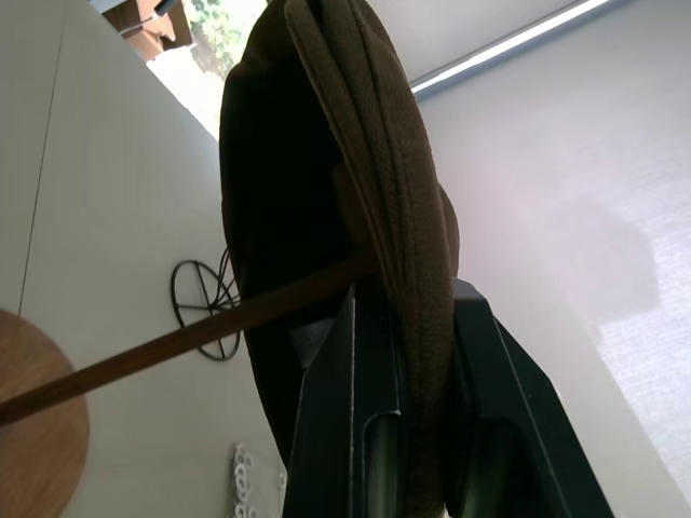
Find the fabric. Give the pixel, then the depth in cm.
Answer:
(400, 215), 6.7 cm

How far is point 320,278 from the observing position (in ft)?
0.369

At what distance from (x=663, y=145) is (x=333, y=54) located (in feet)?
2.819

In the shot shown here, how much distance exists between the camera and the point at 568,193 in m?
0.745

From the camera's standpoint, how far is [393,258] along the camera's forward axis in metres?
0.067

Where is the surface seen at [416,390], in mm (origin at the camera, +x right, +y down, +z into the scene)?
(11, 20, 63)

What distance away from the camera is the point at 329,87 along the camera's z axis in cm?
7.3

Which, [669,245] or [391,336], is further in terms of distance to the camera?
[669,245]

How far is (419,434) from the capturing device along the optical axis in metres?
0.064

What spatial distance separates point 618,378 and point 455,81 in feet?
2.185

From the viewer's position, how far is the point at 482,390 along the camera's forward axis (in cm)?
5.8

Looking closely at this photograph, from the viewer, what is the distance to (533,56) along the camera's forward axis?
0.874 meters

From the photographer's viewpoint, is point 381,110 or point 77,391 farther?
point 77,391

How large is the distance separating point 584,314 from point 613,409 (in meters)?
0.141

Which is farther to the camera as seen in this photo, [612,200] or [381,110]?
[612,200]

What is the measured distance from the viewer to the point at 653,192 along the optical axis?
689 mm

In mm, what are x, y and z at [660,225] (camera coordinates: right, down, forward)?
(507, -53, 666)
